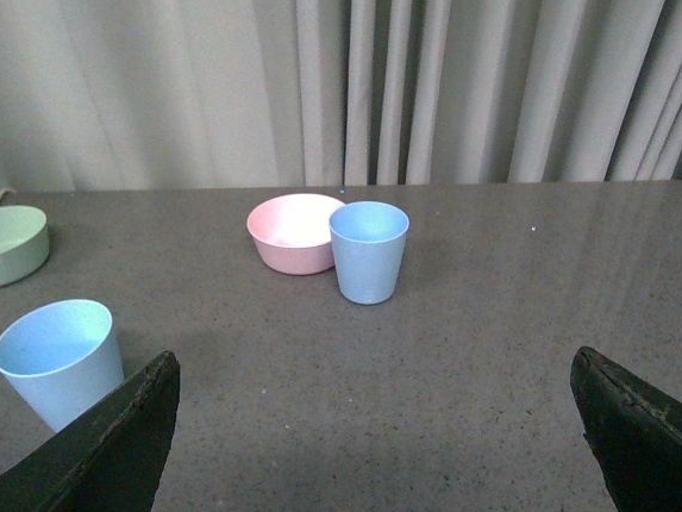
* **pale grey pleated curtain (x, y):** <430, 72>
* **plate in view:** no
